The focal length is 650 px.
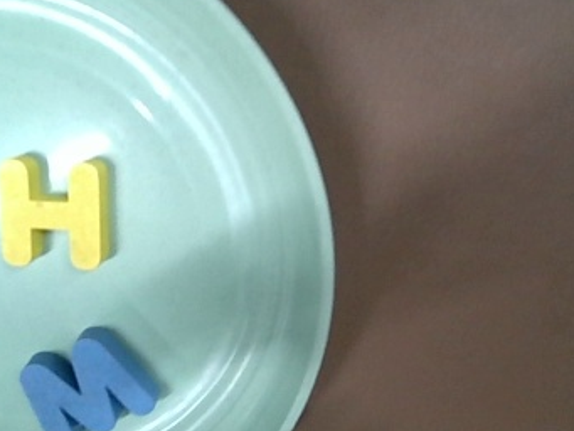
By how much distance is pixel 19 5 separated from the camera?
17.9 cm

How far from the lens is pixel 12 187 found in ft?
0.621

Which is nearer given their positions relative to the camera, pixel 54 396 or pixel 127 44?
pixel 127 44

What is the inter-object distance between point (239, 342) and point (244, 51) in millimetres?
85

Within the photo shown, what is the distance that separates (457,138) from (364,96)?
0.030 metres

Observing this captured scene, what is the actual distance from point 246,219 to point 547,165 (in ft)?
0.297

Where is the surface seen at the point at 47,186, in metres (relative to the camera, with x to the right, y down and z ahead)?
(-0.071, -0.009, 0.194)

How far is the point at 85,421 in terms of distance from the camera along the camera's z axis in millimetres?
208

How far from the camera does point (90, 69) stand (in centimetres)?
18.4

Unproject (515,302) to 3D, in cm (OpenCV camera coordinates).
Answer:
(7.2, 2.7, 20.2)

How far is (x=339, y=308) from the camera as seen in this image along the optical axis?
205 mm

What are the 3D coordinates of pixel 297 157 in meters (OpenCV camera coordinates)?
(0.003, -0.016, 0.178)

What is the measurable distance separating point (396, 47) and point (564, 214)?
71 mm

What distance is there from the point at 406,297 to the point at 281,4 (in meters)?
0.095

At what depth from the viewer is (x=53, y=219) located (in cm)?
19.0

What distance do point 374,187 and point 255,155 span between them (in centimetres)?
3.8

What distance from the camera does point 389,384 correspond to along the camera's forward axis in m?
0.210

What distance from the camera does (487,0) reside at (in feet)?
0.600

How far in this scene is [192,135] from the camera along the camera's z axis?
0.186 m
